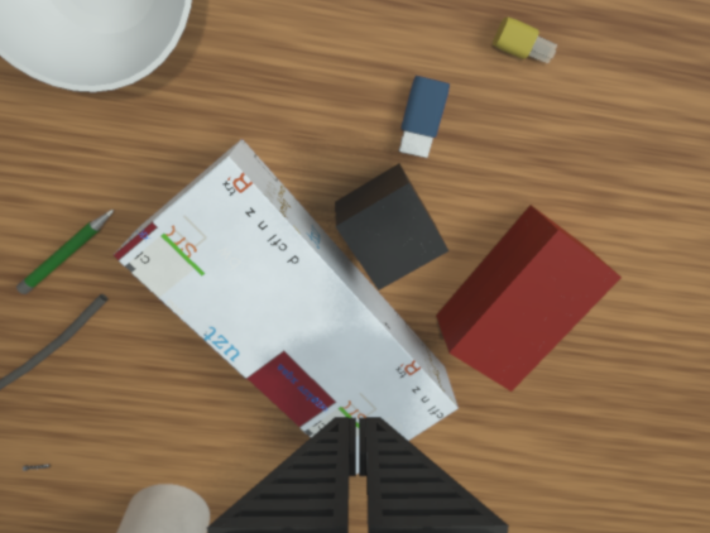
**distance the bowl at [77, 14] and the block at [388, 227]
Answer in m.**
The 3D distance between the bowl at [77, 14] and the block at [388, 227] comes to 0.222 m.

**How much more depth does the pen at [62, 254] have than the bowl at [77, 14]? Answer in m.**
Relative to the camera, the pen at [62, 254] is deeper than the bowl at [77, 14] by 0.055 m.

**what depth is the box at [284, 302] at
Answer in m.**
The box at [284, 302] appears at a camera distance of 0.354 m.

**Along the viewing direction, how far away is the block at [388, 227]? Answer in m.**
The image puts the block at [388, 227] at a depth of 0.338 m.

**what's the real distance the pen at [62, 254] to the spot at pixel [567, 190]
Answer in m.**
Measured in 3D, the distance from the pen at [62, 254] to the spot at pixel [567, 190] is 0.352 m.

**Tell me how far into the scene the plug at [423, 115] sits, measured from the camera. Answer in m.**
The plug at [423, 115] is at a depth of 0.351 m.

